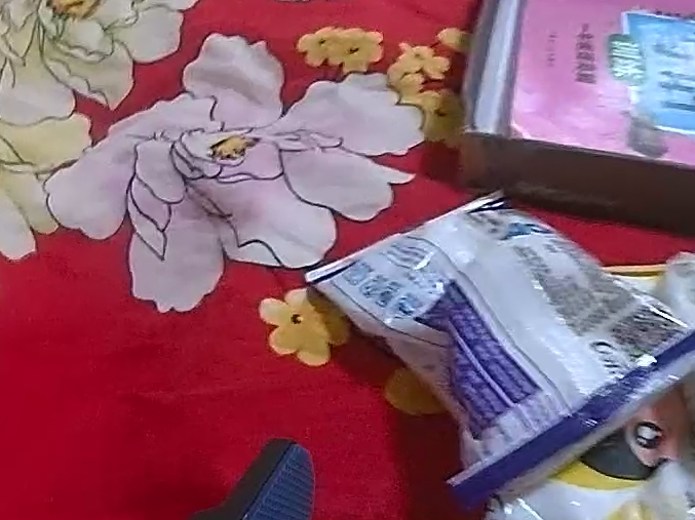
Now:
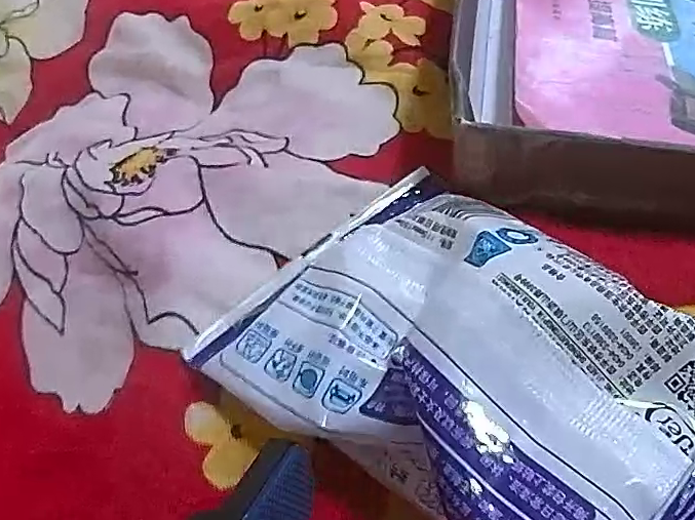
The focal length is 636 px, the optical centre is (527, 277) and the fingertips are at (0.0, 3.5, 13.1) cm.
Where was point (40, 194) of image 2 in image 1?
[150, 159]
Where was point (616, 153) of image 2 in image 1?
[572, 157]
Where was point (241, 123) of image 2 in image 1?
[306, 126]
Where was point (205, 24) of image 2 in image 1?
[279, 49]
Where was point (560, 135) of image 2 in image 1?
[535, 143]
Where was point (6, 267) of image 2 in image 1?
[120, 208]
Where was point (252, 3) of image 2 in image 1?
[316, 37]
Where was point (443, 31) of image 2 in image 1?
[461, 67]
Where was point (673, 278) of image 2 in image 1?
[611, 248]
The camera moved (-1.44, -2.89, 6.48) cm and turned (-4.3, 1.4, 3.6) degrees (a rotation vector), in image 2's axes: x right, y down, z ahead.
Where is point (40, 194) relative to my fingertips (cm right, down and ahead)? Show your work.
Match in image 1: (150, 159)
Lens distortion: too large to triangulate
Estimated depth ≈ 14.4 cm
Right of the camera ≈ -14.2 cm
Down from the camera ≈ -2.4 cm
Offset = (right, down, depth) - fingertips = (-14.2, -2.4, 14.4) - (0.0, 3.5, 13.1) = (-14.2, -5.9, 1.3) cm
Between the fingers? no
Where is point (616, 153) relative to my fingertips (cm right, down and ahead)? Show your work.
Match in image 1: (572, 157)
Lens distortion: small
Corrected for the turn = (572, 157) rotated by (4.3, -1.4, -3.6) degrees = (548, 105)
Parallax in x = 548 - 616 = -68 px
Pixels from centre = 548 - 527 = 21 px
Depth = (focal length × move right - pixels from centre × move ahead) / parallax = (636 × (-1.44) - 21 × 6.48) / (-68) = (-915.84 - 136.08) / (-68) = -1051.92 / (-68) = 15.5 cm
Right of the camera = (x - centre x) × depth / focal length = (616 - 527) × 15.5 / 636 = 2.2 cm
Down from the camera = (y - centre y) × depth / focal length = (153 - 277) × 15.5 / 636 = -3.0 cm
Offset = (right, down, depth) - fingertips = (2.2, -3.0, 15.5) - (0.0, 3.5, 13.1) = (2.2, -6.5, 2.4) cm
Between the fingers? no
